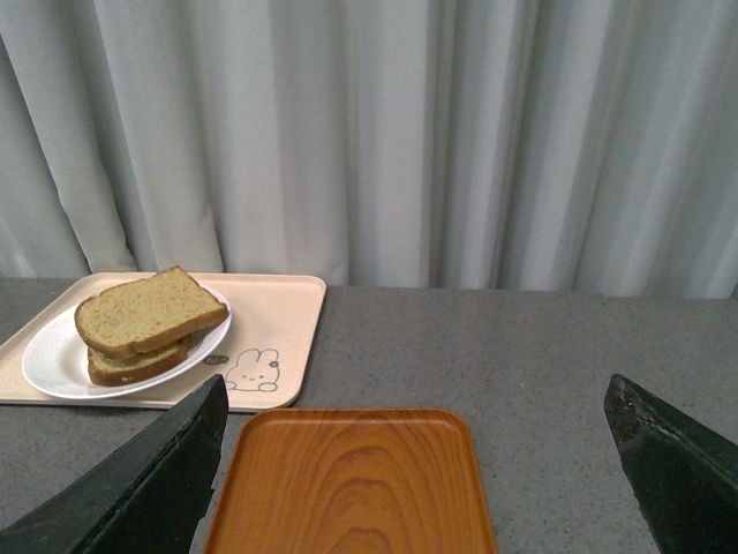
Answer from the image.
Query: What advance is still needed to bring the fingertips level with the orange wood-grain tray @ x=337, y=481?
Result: Around 18.0 centimetres forward.
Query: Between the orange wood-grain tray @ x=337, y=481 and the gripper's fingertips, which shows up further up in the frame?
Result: In the frame, the gripper's fingertips appear further up.
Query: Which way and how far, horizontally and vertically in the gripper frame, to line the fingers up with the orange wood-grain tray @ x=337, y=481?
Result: You'd move 3.6 centimetres left and 27.8 centimetres down.
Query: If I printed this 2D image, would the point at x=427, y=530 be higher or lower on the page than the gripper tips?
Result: In the 2D image, the point at x=427, y=530 appears lower than the gripper tips.
